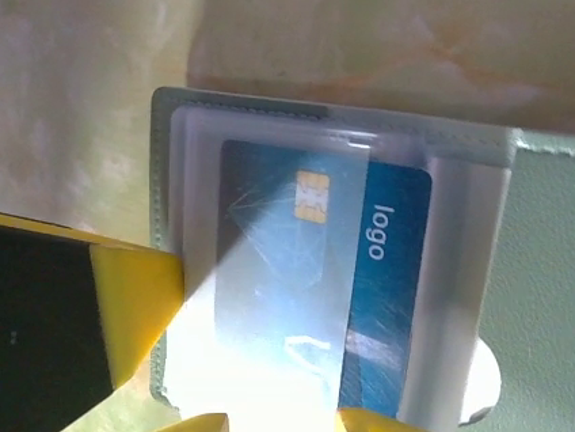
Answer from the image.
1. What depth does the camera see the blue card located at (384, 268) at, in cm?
11.5 cm.
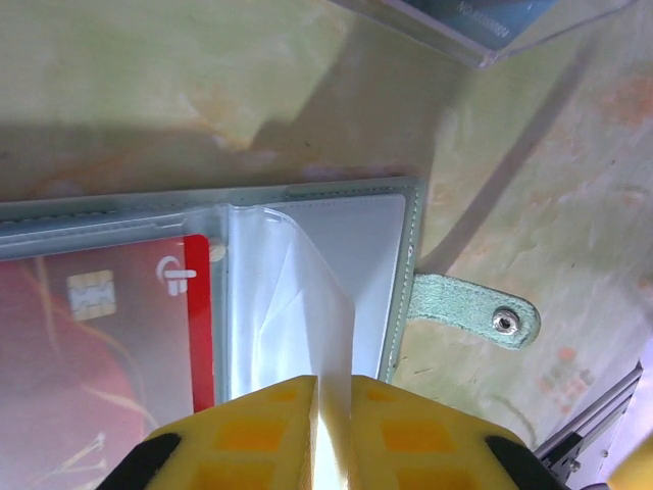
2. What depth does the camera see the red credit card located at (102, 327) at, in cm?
8.8 cm.
